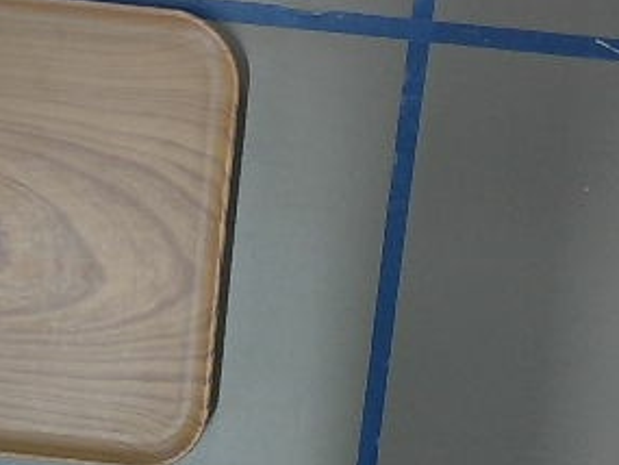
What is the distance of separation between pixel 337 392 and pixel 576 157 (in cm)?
16.2

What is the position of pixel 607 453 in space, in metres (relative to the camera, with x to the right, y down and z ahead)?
(0.149, 0.111, 0.509)

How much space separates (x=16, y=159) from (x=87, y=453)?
0.495 feet

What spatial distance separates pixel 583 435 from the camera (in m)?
0.507

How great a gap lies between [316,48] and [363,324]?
135 mm

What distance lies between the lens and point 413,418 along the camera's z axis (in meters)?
0.505

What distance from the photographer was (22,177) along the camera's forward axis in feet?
1.572

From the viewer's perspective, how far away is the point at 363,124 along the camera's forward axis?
479 mm

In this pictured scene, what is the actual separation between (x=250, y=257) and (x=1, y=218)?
12.2 cm

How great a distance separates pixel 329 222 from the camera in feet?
1.598

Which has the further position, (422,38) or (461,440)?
(461,440)

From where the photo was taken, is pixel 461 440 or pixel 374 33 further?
pixel 461 440

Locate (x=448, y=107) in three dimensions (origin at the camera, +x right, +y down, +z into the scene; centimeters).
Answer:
(6.5, -5.9, 47.8)

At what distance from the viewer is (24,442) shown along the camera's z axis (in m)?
0.503

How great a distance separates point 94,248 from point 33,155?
0.053 metres

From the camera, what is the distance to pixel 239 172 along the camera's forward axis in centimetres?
48.2

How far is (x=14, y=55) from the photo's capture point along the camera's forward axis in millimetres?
470

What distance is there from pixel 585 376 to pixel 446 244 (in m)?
0.097

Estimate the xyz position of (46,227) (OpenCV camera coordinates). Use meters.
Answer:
(-0.127, -0.003, 0.484)

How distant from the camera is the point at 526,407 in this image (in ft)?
1.654
